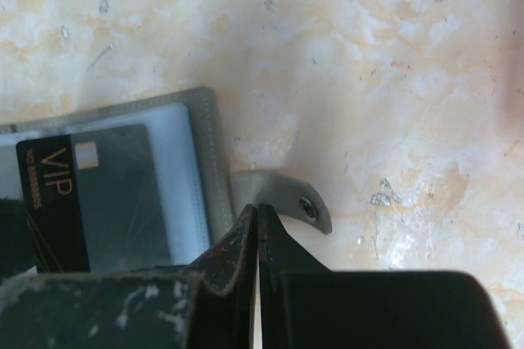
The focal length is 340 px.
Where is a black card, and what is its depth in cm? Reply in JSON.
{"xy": [91, 193], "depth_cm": 15.5}
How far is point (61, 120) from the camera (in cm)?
16.6
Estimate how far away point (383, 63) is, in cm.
13.8
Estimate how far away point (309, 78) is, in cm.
14.4
